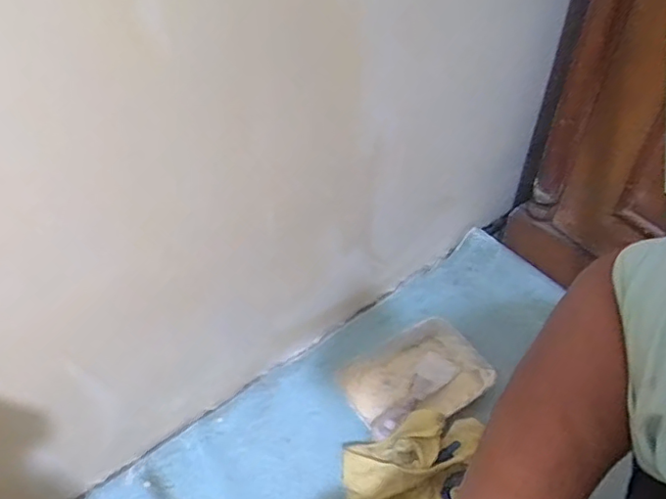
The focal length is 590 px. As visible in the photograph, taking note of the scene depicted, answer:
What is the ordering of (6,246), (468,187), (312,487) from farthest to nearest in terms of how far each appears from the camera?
(468,187) > (312,487) > (6,246)

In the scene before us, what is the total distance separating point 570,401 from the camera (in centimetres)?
31.8

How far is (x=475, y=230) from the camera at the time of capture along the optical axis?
0.883m

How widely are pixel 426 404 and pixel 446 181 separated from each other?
0.291 meters

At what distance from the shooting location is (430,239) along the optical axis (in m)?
0.853

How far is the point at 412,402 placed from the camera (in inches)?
26.70

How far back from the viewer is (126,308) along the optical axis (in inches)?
20.81

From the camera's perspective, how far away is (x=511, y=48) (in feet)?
2.058

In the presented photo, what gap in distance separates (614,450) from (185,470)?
48.8cm

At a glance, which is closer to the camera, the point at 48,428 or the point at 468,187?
the point at 48,428

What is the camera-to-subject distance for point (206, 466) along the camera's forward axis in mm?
667

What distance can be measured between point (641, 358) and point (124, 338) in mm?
427

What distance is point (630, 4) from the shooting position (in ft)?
1.795

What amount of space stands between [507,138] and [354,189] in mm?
246

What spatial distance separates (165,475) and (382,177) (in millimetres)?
424

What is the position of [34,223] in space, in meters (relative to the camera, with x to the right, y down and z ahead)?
(-0.218, -0.019, 0.431)

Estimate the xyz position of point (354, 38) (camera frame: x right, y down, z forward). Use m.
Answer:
(0.021, -0.208, 0.581)

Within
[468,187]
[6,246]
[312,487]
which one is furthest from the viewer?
[468,187]

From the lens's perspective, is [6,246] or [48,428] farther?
[48,428]

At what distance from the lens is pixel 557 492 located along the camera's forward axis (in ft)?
1.002

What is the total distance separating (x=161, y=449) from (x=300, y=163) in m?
0.366

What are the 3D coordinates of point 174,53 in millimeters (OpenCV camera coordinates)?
(-117, -145, 434)

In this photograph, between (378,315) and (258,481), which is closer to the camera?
(258,481)
